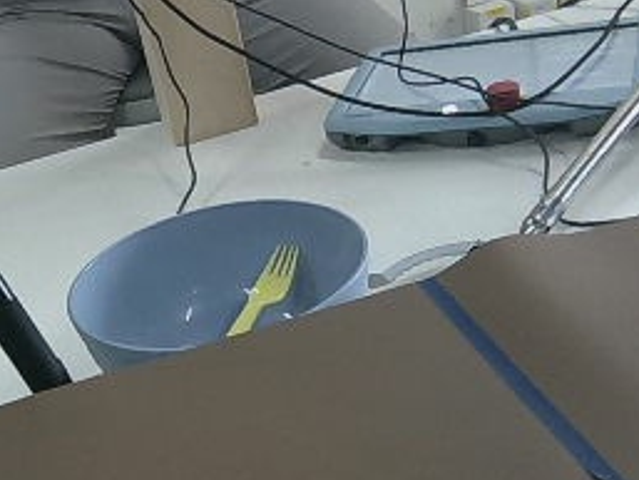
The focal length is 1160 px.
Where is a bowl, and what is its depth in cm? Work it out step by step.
Pixel: (160, 294)
Edge pixels: (71, 315), (362, 229)
Span in pixels = √((362 - 71)² + (315 - 229)²) = 303 px
True span ≈ 19.3 cm
Distance = focal length × true span / span in pixels = 1160 × 19.3 / 303 = 73.9 cm
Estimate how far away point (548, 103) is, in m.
1.006
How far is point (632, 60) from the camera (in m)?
1.039
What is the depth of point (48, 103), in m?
1.415
